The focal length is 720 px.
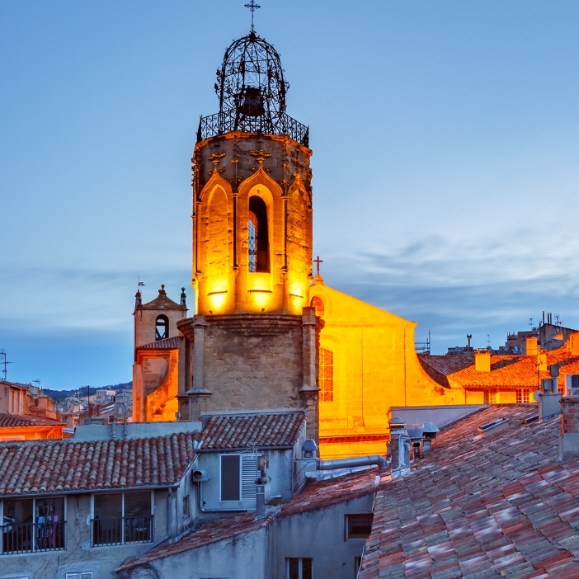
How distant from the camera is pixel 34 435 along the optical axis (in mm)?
39178

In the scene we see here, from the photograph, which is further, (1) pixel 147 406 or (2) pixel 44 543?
(1) pixel 147 406

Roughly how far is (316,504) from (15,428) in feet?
81.9

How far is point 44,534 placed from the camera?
792 inches

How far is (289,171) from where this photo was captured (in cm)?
3426

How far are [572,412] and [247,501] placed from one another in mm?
13998

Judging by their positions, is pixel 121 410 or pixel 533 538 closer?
pixel 533 538

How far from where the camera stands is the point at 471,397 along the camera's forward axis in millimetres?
41423

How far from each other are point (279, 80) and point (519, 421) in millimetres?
24581

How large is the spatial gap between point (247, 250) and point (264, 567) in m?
18.7

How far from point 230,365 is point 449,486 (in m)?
21.4

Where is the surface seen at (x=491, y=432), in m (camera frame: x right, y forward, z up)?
(4.82, 17.07, -3.41)

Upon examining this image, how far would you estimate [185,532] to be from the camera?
2155 centimetres

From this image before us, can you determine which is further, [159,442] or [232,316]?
[232,316]

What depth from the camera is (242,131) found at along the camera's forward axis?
114 feet

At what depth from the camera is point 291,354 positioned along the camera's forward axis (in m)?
33.0

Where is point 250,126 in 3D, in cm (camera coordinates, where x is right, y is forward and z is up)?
(-194, 3616, 803)

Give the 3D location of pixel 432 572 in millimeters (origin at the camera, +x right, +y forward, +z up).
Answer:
(1526, 7589, -3022)

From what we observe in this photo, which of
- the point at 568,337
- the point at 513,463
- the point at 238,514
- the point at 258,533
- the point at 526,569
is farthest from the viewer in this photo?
the point at 568,337

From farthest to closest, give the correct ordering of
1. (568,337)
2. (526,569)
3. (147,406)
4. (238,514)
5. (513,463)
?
1. (568,337)
2. (147,406)
3. (238,514)
4. (513,463)
5. (526,569)

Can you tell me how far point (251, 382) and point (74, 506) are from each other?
43.7 ft

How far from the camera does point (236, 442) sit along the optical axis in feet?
74.9

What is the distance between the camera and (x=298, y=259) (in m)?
35.2
